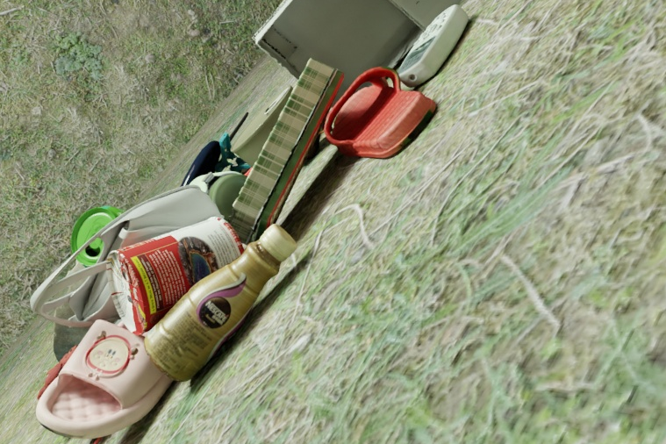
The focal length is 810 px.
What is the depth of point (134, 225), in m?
0.850
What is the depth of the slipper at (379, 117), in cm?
86.5
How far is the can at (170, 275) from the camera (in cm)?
81.0
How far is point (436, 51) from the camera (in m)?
0.883
